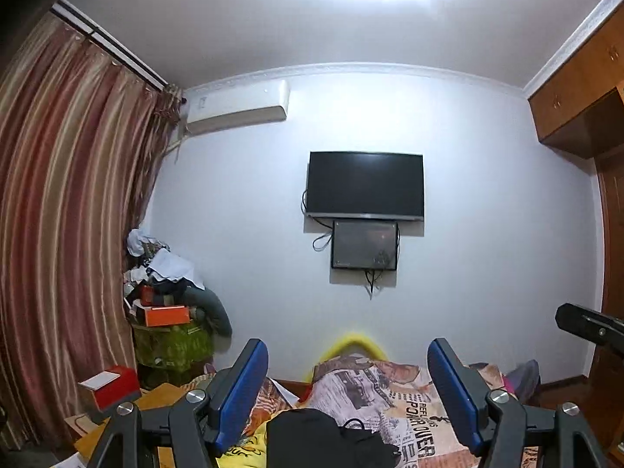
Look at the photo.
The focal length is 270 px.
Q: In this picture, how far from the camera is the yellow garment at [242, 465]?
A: Close to 17.3in.
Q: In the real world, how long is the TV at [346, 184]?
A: around 28.5in
